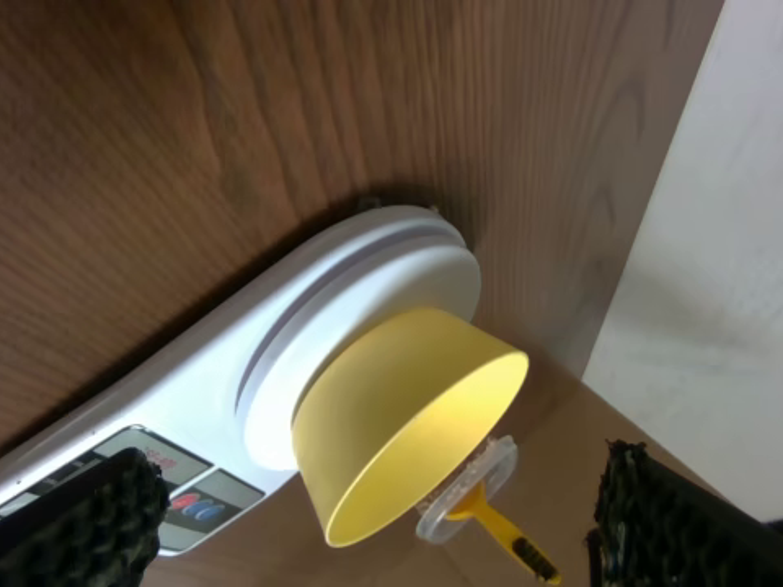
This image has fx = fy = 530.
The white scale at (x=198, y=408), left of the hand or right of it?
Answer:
left
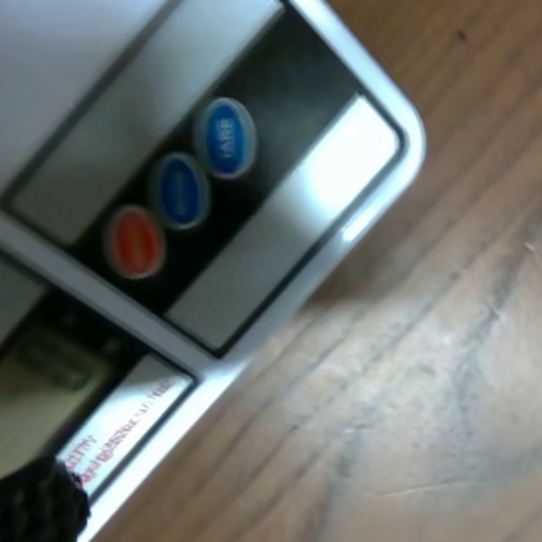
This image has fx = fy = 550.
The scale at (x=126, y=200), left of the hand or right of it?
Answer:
left
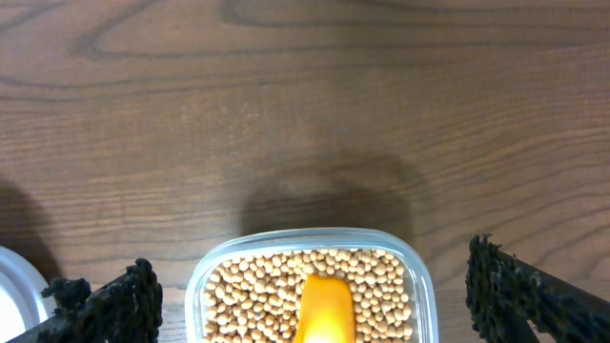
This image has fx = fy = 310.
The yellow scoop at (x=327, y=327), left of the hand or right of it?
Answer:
right
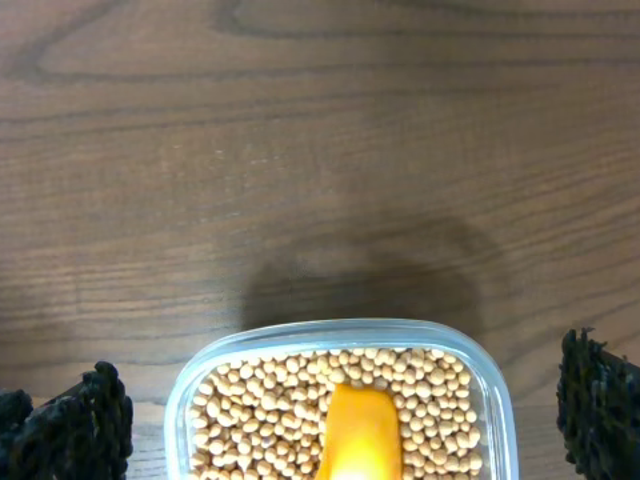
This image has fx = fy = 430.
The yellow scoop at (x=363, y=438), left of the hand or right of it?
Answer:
right
